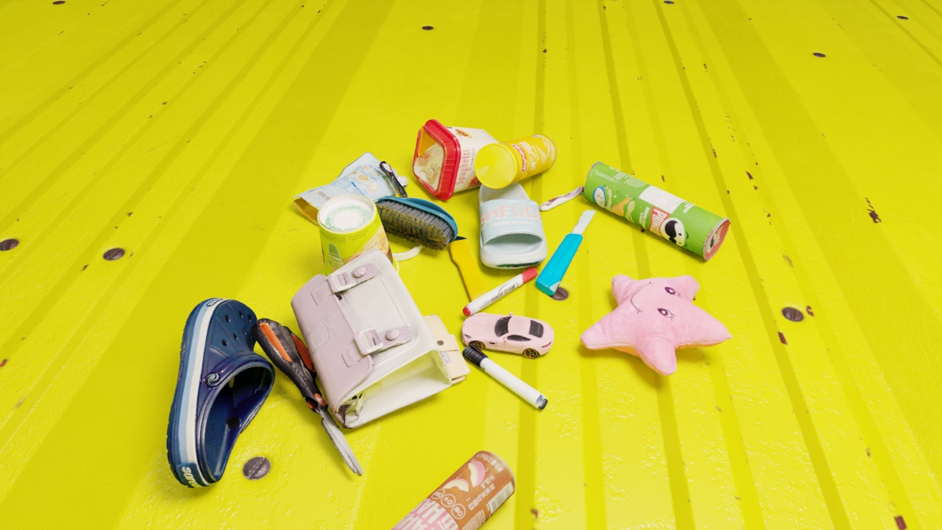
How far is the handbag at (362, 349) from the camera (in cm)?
82.7
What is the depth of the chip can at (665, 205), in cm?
109.2
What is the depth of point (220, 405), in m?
0.72
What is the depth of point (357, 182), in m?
1.12
